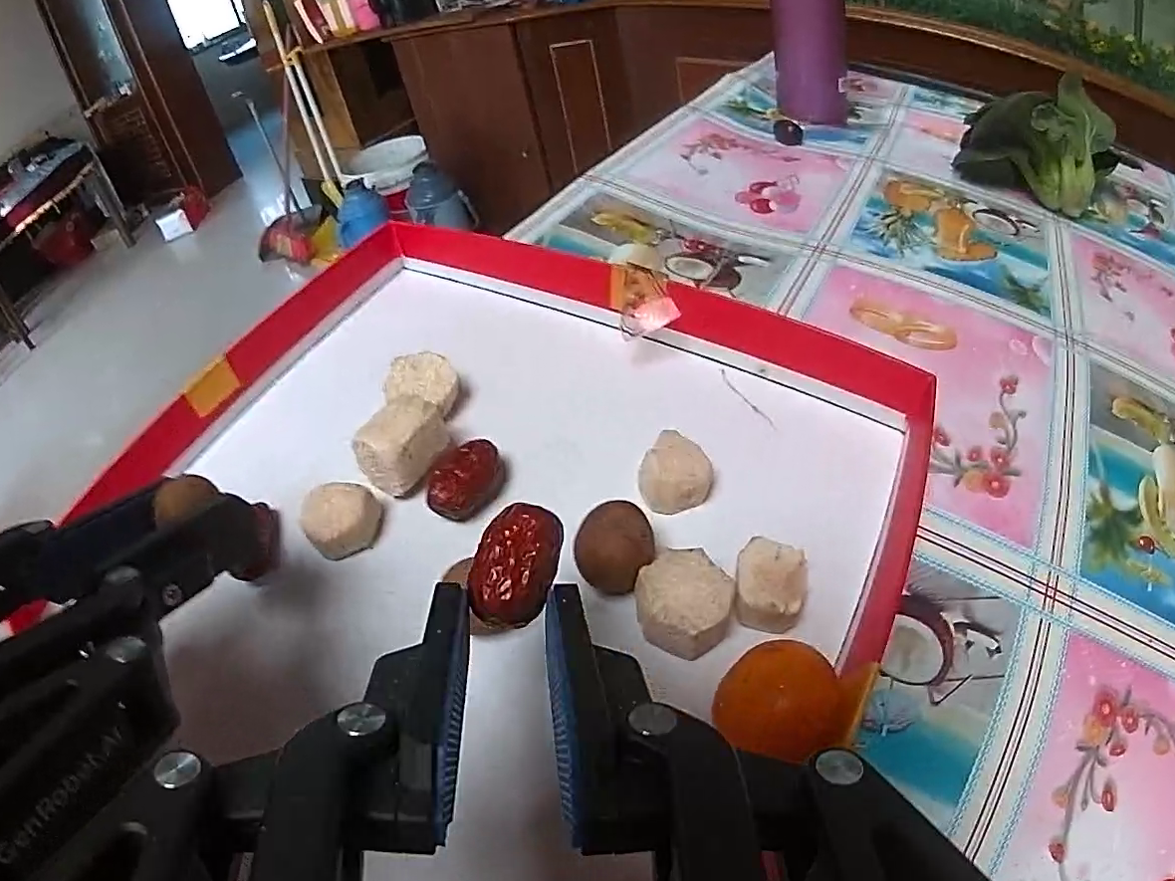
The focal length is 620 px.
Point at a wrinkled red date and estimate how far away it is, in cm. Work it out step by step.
Location: (521, 544)
Endpoints: (491, 625), (537, 507)
Span in the image = sqrt((537 - 491)^2 + (625 - 507)^2) = 127 px
Physical span: about 2.6 cm
Distance = focal length * physical span / span in the image = 620 * 2.6 / 127 = 12.7 cm
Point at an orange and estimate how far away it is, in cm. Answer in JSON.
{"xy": [781, 701], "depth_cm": 12.1}
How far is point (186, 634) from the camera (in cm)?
18.8
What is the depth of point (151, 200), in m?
3.296
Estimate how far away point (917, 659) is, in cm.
14.2
